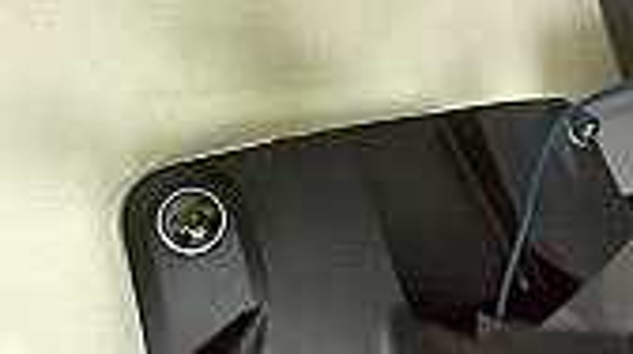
The distance from the camera to the point at (389, 43) minus the distance to the pale speckled floor near (190, 77) comes out to 17.8 cm.
The depth offset of the point at (122, 329) relative to the point at (250, 239) is 19.4 cm.
The point at (246, 227) lies at roughly 29.6 cm from the camera.
In this image, the depth of the point at (487, 80) is roughly 87.0 cm.
The distance from the camera to the point at (171, 231) is 26.8 cm.
The segment joining the point at (145, 62) and the point at (389, 43) has a length of 50.2 cm.
Along the camera's viewing axis, the point at (145, 62) is 56.2 cm out.
